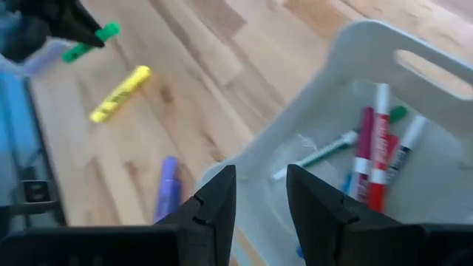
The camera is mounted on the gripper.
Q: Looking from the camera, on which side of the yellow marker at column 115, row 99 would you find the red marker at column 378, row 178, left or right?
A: Right
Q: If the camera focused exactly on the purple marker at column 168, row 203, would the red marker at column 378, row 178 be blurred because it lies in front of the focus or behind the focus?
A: In front of the focus
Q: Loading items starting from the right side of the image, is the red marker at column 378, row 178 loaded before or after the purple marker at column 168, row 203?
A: Before
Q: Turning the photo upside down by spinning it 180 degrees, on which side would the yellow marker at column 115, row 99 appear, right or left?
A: Right
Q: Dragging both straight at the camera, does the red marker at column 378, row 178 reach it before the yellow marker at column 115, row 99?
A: Yes
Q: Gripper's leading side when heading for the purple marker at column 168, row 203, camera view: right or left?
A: Left
